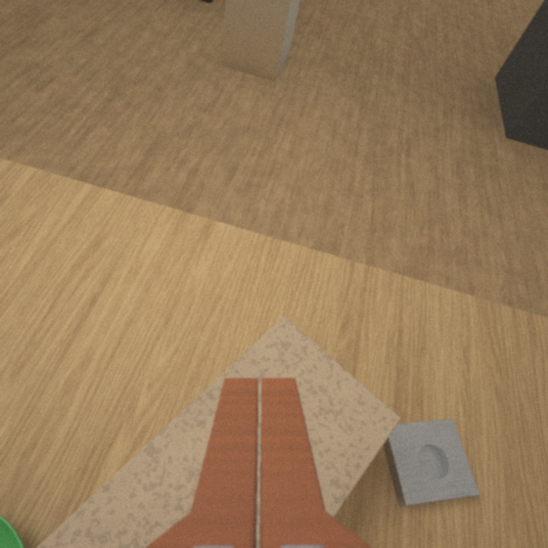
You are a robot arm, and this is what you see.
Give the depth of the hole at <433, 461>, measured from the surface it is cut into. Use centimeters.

~0.5 centimeters

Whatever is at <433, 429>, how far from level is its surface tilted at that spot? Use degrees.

~0 degrees

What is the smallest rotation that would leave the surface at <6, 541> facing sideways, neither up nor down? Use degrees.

~49 degrees

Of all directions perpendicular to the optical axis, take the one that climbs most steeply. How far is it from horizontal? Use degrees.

~36 degrees

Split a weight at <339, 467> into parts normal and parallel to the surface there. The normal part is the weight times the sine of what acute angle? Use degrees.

~90 degrees

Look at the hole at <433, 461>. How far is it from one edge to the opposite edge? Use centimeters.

~2.4 centimeters

